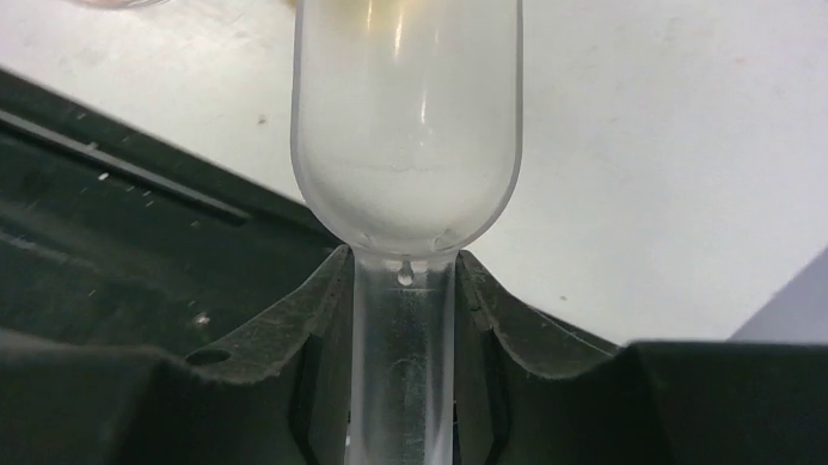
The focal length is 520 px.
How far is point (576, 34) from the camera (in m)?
0.307
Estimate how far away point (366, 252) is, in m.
0.128
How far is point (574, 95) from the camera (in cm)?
32.6
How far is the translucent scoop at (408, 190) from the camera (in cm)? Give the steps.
Physical size ≈ 5.3 cm
Endpoints: (301, 190), (511, 190)
Size in pixels = 511 − 301 = 210 px
Distance from the camera = focal length × physical size / size in pixels = 520 × 5.3 / 210 = 13.1 cm
